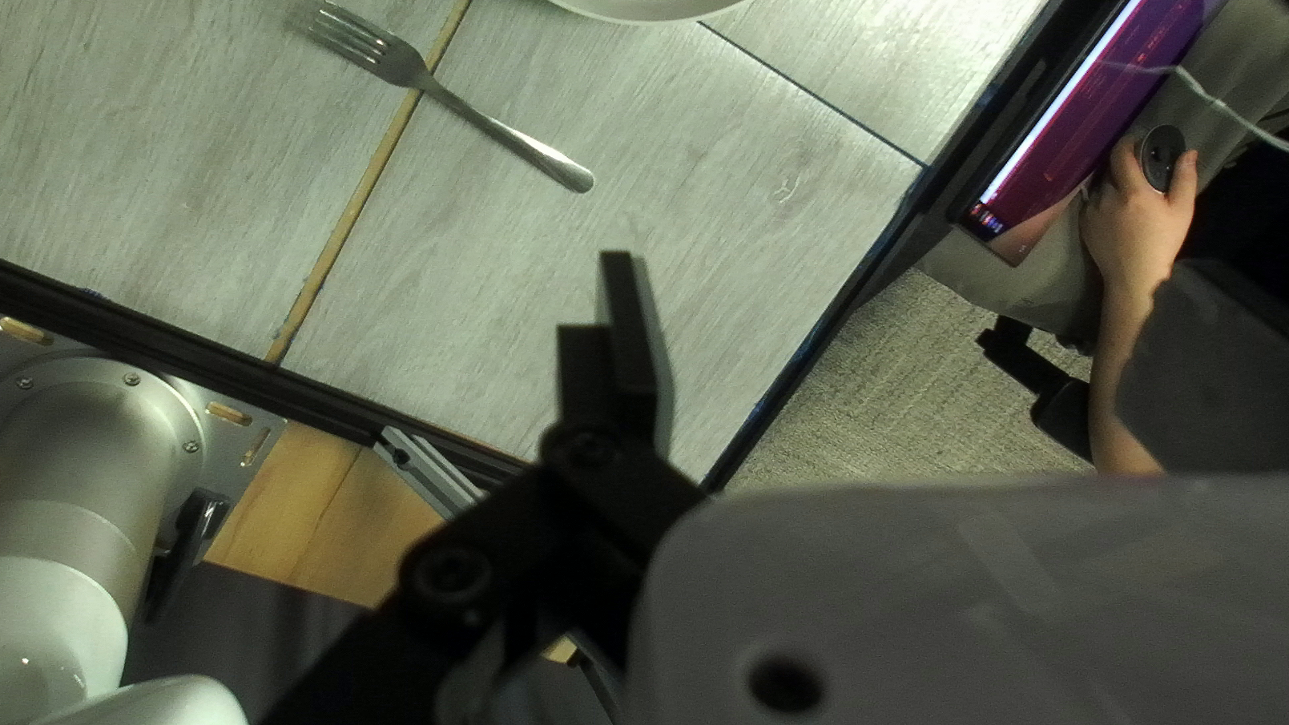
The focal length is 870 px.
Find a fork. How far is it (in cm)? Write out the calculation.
Position in the image: (370, 47)
Edges: (314, 14), (593, 177)
Apparent size = sqrt((593 - 314)^2 + (177 - 14)^2) = 323 px
Actual size ≈ 17.8 cm
Distance from the camera = focal length * actual size / apparent size = 870 * 17.8 / 323 = 47.9 cm
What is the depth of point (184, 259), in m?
0.485
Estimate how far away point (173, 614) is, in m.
0.526
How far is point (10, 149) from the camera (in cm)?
44.4
